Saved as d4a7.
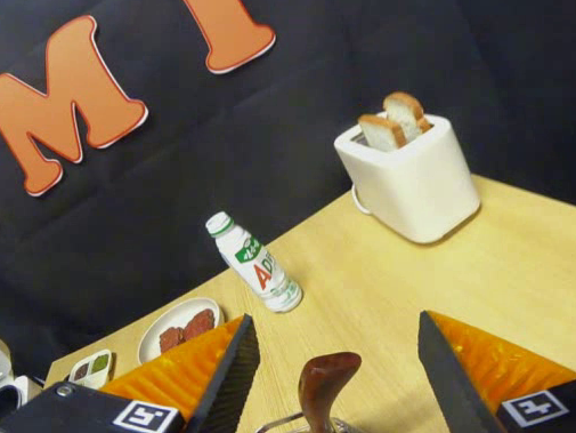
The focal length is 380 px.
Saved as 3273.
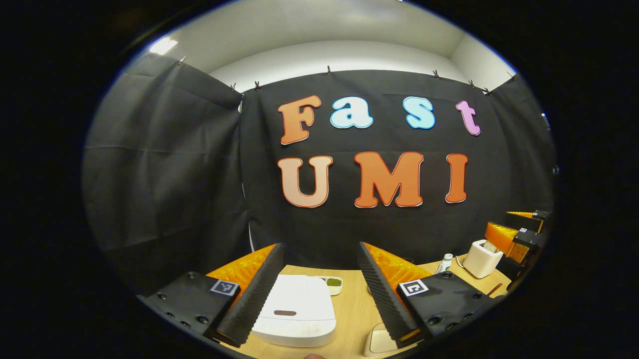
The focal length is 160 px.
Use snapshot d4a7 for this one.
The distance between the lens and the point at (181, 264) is 34.5 in.
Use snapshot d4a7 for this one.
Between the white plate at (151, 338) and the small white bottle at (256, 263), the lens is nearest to the small white bottle.
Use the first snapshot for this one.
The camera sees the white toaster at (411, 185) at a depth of 17.4 in.
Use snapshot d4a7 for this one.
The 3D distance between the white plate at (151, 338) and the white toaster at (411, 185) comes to 23.4 in.
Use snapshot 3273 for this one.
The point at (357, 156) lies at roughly 31.3 in from the camera.
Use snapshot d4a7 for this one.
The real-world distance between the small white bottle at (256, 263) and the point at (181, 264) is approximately 16.3 in.
